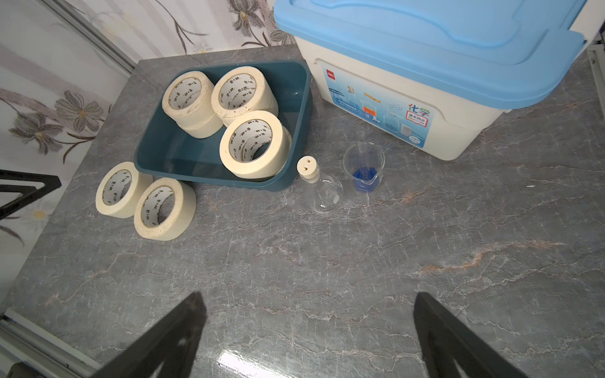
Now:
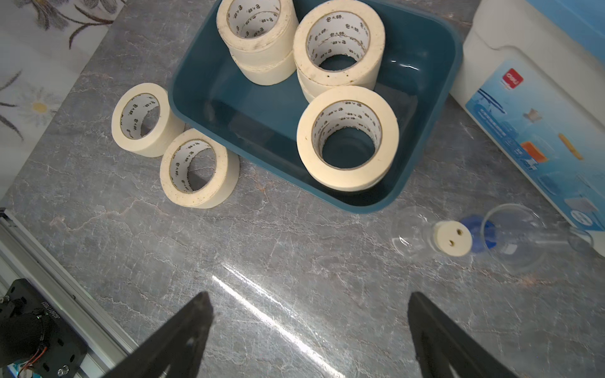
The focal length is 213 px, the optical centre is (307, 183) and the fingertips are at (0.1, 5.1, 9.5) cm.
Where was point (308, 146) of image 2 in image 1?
[228, 156]
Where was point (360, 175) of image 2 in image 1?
[263, 160]
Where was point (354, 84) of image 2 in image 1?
[251, 111]
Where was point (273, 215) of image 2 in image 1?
[225, 223]
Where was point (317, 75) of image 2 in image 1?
[227, 113]
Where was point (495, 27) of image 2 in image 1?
[306, 52]
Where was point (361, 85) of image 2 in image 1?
[256, 110]
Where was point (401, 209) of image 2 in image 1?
[313, 183]
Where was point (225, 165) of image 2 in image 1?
[181, 196]
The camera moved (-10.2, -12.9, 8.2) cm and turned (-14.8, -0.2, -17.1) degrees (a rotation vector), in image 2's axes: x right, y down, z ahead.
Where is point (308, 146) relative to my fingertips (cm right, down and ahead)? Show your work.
In image 1: (228, 156)
Lens distortion: small
Corrected for the turn = (228, 156) rotated by (14.8, 0.2, 17.1) degrees = (243, 73)
Shift in y = 73 − 146 = -73 px
Pixels from centre = 73 − 183 = -110 px
Depth = (focal length × move down − pixels from centre × move ahead) / shift = (213 × (-12.9) − (-110) × 8.2) / (-73) = (-2747.7 − (-902)) / (-73) = -1845.7 / (-73) = 25.3 cm
Right of the camera ≈ 0.2 cm
Down from the camera ≈ -4.1 cm
From the fingertips = (right, down, depth) − fingertips = (0.2, -4.1, 25.3) − (0.1, 5.1, 9.5) = (0.1, -9.2, 15.8) cm
Between the fingers? no
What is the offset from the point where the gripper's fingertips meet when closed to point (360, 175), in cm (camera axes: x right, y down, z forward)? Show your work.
In image 1: (263, 160)
Lens distortion: small
Corrected for the turn = (263, 160) rotated by (14.8, 0.2, 17.1) degrees = (279, 89)
Shift in y = 89 − 175 = -86 px
Pixels from centre = 89 − 183 = -94 px
Depth = (focal length × move down − pixels from centre × move ahead) / shift = (213 × (-12.9) − (-94) × 8.2) / (-86) = (-2747.7 − (-770.8)) / (-86) = -1976.9 / (-86) = 23.0 cm
Right of the camera = (x − centre x) × depth / focal length = (360 − 307) × 23.0 / 213 = 5.7 cm
Down from the camera = (y − centre y) × depth / focal length = (175 − 183) × 23.0 / 213 = -0.9 cm
From the fingertips = (right, down, depth) − fingertips = (5.7, -0.9, 23.0) − (0.1, 5.1, 9.5) = (5.6, -6.0, 13.5) cm
Between the fingers? no
